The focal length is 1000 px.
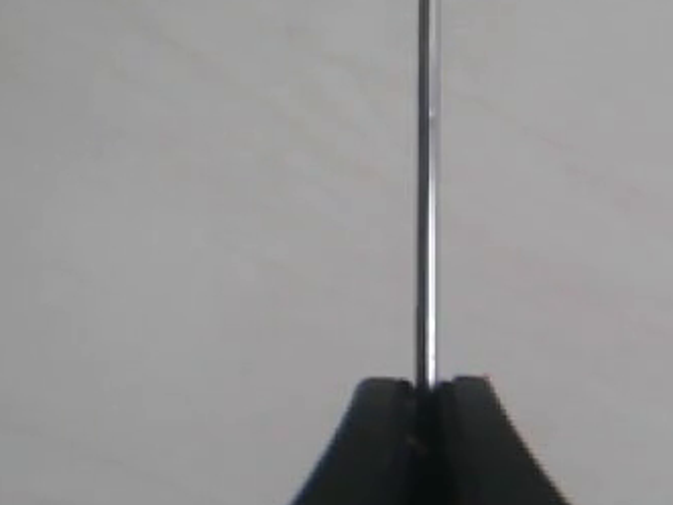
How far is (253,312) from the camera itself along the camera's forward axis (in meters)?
0.285

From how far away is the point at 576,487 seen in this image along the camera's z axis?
10.88 inches

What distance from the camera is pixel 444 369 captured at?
27.9 centimetres

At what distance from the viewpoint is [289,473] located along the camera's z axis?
28.4 centimetres

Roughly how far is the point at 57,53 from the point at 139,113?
0.094 ft

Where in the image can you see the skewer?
(423, 92)

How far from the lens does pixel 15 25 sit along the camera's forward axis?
290 mm

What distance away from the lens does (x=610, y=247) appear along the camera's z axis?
0.275 meters

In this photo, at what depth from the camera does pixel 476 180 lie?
27.8 centimetres

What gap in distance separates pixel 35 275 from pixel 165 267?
0.119 feet

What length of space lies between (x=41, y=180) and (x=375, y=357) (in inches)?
4.18

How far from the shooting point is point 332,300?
0.926ft

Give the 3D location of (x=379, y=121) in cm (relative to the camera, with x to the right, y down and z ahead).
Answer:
(1.2, -3.7, 28.0)

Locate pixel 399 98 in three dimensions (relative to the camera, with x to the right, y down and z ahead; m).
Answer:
(0.018, -0.043, 0.280)

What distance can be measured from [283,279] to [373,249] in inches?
1.04
